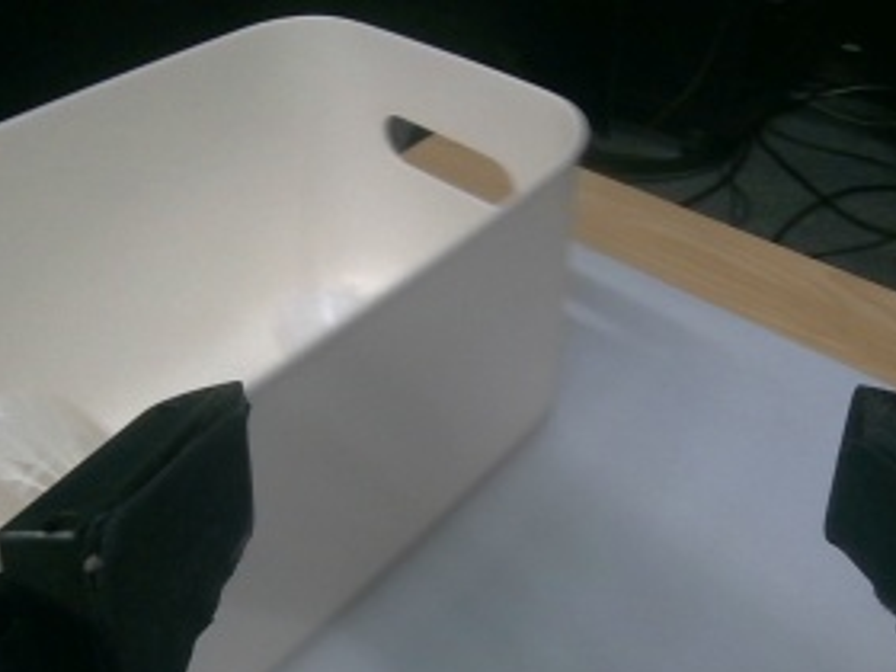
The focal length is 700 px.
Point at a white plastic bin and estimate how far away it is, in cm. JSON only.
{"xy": [180, 235], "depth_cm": 33.5}
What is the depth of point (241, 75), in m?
0.32
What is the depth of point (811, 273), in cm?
42.9
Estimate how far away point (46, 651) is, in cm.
6.3
